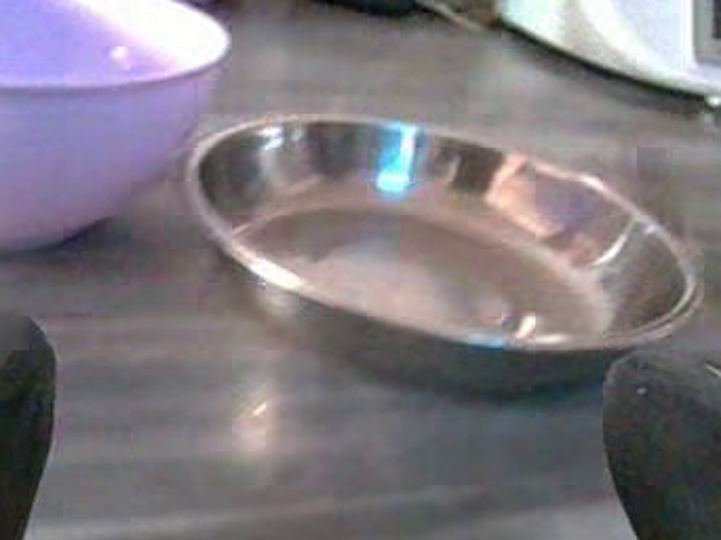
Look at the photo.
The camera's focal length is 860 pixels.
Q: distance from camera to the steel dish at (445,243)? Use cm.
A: Close to 29.9 centimeters.
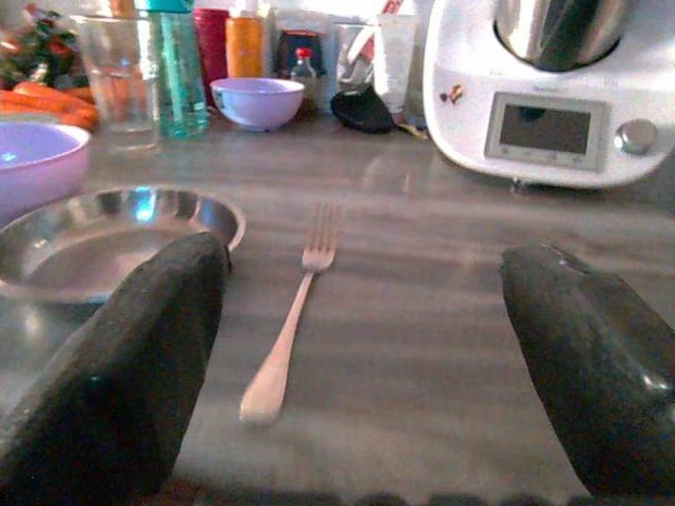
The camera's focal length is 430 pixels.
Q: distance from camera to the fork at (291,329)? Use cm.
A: Close to 24.0 centimeters.
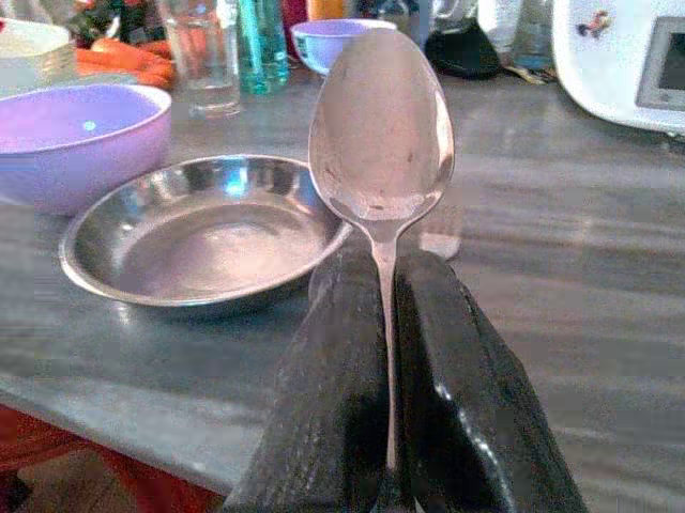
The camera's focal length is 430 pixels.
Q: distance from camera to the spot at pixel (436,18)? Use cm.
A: Close to 60.4 centimeters.
